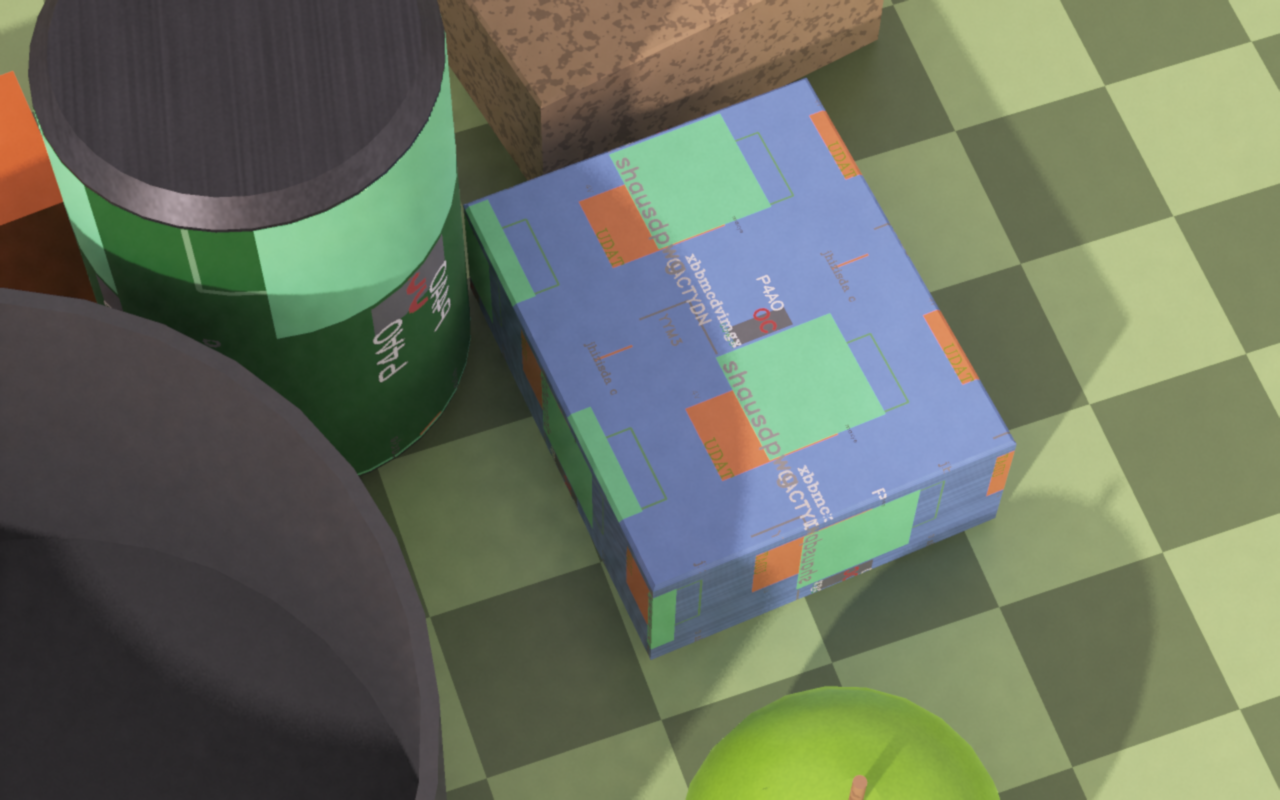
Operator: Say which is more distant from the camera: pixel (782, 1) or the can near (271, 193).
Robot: pixel (782, 1)
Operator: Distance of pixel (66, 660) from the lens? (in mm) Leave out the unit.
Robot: 544
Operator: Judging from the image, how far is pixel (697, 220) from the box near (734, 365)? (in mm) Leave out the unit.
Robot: 34
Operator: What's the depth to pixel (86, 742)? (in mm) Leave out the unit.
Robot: 535
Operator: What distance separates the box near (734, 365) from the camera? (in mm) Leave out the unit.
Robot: 541
